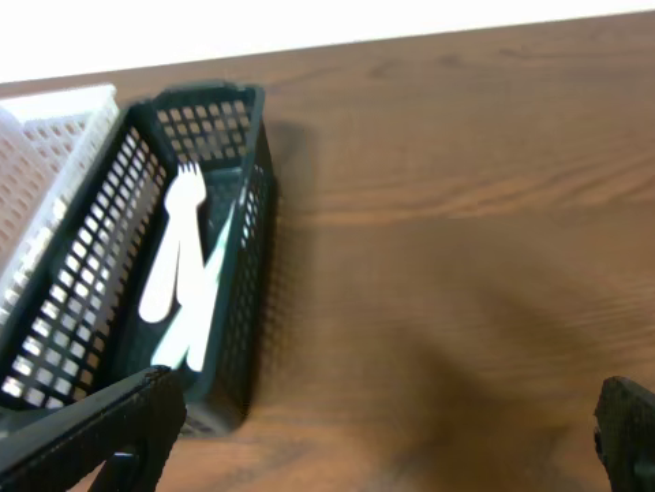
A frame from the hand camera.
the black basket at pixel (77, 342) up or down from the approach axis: down
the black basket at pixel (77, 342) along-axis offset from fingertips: 6.6 inches
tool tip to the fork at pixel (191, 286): 11.8 inches
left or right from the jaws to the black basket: left
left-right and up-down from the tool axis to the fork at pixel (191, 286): left by 6.1 inches; down by 4.1 inches
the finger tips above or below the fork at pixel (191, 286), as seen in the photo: below
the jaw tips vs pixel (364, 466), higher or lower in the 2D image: higher
